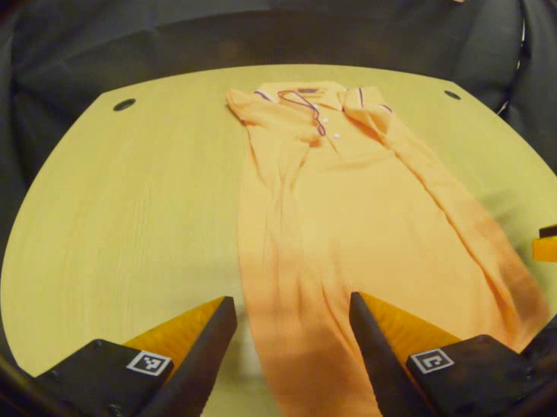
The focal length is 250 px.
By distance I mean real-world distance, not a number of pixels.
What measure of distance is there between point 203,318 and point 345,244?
0.482ft

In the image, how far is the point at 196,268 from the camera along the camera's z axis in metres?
0.204

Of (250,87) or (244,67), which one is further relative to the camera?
(244,67)

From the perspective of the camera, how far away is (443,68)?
1.866ft

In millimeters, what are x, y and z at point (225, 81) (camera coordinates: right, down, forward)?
(-127, -331, 485)

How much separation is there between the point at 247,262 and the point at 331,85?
1.421 ft

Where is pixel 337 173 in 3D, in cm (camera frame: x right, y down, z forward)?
(6.9, -4.6, 27.7)

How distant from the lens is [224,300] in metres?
0.142

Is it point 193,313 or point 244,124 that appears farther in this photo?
point 244,124

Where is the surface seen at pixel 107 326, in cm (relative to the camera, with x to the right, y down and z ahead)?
(-16.2, 12.6, 15.9)

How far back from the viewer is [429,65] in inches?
22.31

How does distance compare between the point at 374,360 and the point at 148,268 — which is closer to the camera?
the point at 374,360

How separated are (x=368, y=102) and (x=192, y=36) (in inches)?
19.37

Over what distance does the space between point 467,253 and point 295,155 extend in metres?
0.241

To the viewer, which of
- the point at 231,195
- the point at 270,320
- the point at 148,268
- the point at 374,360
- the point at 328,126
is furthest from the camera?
the point at 328,126

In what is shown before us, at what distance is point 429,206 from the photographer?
0.791ft

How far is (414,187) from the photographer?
10.26 inches

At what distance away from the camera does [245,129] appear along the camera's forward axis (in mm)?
346

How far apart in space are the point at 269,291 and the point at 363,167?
7.89 inches

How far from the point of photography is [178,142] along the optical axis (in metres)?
0.332

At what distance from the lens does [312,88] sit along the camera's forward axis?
43.1cm

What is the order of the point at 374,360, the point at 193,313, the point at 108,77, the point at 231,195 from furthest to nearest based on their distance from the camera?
1. the point at 108,77
2. the point at 231,195
3. the point at 193,313
4. the point at 374,360

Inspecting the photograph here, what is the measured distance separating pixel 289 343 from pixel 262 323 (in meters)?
0.028
